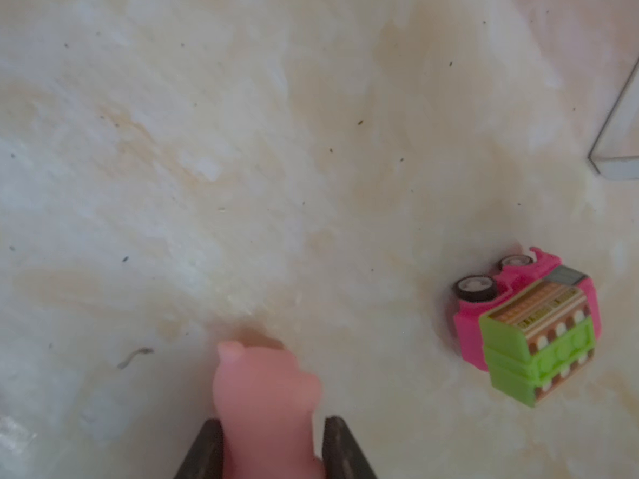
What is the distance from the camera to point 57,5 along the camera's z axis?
76 millimetres

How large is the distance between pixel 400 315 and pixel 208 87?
9.4cm

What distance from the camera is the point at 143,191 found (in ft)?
0.292

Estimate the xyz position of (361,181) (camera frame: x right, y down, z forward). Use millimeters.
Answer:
(13, -18, 120)

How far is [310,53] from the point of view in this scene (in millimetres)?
108

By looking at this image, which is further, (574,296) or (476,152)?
(476,152)

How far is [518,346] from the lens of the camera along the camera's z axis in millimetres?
114

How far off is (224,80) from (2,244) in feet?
0.219

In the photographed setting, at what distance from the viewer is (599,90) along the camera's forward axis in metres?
0.173

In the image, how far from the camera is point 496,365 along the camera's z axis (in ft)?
0.405

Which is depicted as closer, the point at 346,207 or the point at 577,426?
the point at 346,207

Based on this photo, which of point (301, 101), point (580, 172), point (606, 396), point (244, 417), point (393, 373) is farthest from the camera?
point (606, 396)

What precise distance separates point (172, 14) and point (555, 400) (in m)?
0.206

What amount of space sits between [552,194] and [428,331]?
79 mm

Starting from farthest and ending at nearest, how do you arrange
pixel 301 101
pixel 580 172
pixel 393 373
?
pixel 580 172 > pixel 393 373 > pixel 301 101

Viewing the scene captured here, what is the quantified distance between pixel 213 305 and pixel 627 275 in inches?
7.86

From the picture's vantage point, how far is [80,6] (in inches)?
3.09

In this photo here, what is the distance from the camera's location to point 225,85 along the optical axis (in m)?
0.097

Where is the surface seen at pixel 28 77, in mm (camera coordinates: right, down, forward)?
(-68, -35, 75)

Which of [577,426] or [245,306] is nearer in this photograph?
[245,306]

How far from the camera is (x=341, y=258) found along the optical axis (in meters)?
0.119

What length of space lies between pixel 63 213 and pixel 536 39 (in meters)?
0.176

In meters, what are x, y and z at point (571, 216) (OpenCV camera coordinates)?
(0.106, -0.010, 0.172)
